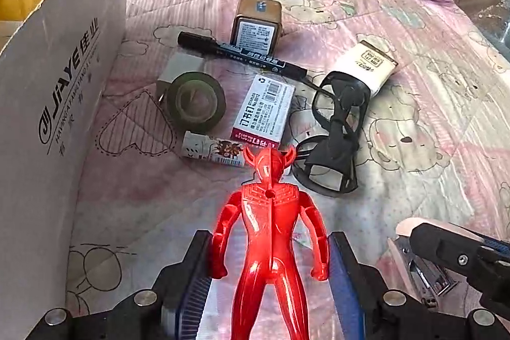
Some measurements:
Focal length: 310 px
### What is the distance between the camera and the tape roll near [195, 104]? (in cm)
23.6 cm.

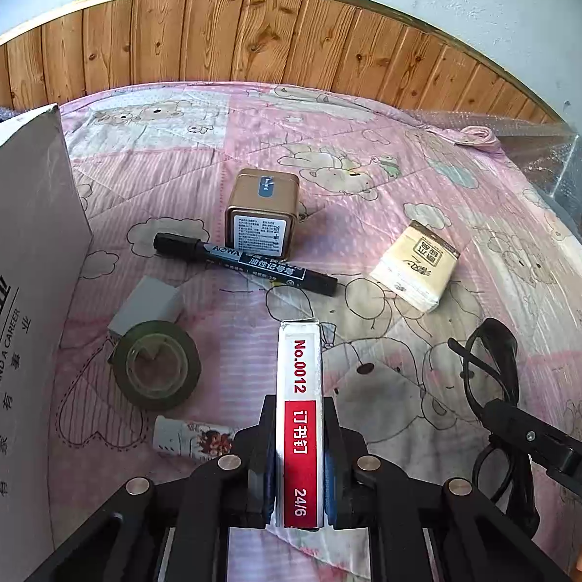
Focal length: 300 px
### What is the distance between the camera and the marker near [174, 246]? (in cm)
19.4 cm.

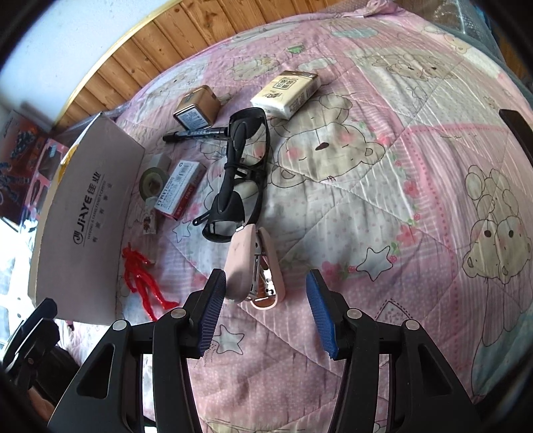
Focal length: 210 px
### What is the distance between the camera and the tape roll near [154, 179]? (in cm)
23.6 cm.

